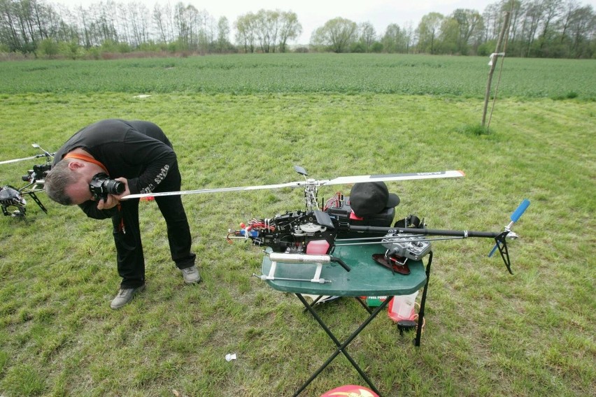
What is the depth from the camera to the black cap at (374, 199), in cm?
235.2
